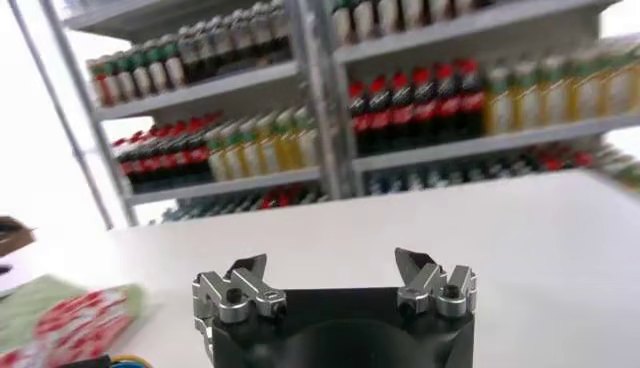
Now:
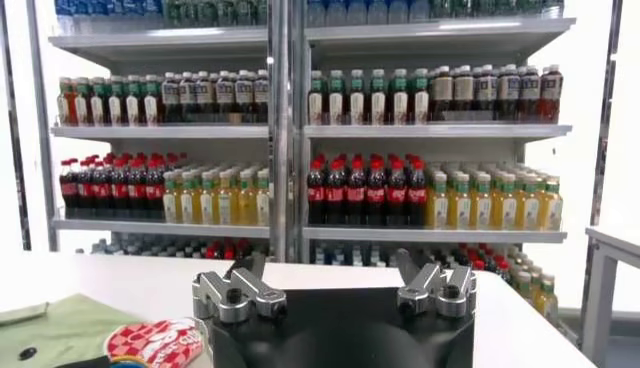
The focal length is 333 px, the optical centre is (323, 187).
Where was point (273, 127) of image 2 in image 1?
[300, 61]
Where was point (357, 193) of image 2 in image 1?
[403, 113]
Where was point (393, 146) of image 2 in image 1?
[438, 51]
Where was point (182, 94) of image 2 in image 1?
[201, 48]
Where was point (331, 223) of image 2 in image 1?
[381, 151]
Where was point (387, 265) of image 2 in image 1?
[449, 183]
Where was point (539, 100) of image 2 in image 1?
out of view
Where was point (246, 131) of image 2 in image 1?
[274, 72]
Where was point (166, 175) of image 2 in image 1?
[207, 136]
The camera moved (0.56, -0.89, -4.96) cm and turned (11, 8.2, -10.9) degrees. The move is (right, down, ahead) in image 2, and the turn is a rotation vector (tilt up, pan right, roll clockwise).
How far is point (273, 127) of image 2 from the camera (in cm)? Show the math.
Match in image 1: (300, 61)
Lens distortion: small
Corrected for the turn = (300, 61) rotated by (-11, -8.2, 10.9) degrees = (272, 122)
Shift in y = 122 − 127 = -5 px, too small to triangulate
Depth ≈ 104.2 cm
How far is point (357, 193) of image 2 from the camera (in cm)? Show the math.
Match in image 1: (403, 113)
Lens distortion: small
Corrected for the turn = (403, 113) rotated by (-11, -8.2, 10.9) degrees = (359, 190)
Shift in y = 190 − 193 = -3 px, too small to triangulate
Depth ≈ 115.8 cm
